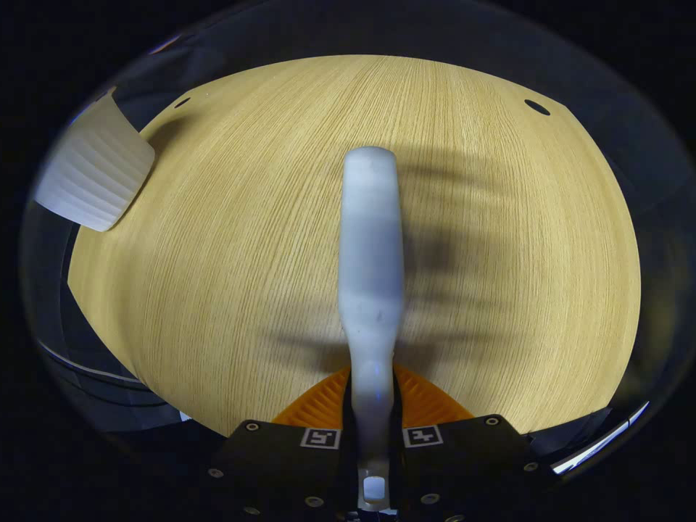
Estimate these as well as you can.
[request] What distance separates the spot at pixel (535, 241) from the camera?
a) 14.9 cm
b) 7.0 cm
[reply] a
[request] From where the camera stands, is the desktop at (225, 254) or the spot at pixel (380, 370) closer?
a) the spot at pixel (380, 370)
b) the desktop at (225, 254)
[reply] a
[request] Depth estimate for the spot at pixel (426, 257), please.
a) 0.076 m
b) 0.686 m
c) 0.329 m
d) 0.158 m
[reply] d
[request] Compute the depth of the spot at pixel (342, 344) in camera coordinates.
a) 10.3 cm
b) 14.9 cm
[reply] b
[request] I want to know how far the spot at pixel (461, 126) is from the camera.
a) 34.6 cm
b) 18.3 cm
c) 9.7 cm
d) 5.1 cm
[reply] b
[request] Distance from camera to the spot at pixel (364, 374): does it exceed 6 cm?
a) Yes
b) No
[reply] a
